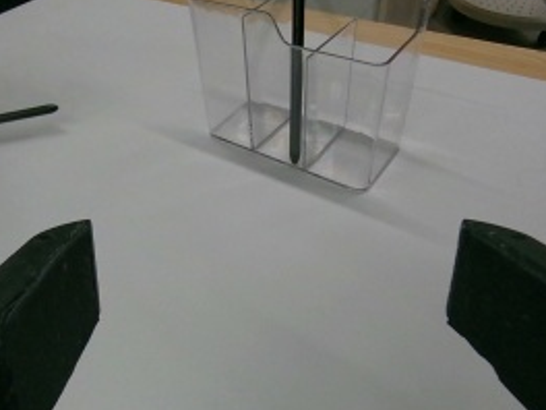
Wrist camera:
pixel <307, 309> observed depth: 0.224 m
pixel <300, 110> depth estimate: 0.268 m
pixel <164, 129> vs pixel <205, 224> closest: pixel <205, 224>
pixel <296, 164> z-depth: 0.299 m
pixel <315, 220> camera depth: 0.269 m
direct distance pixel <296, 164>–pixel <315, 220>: 0.048 m
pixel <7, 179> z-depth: 0.305 m
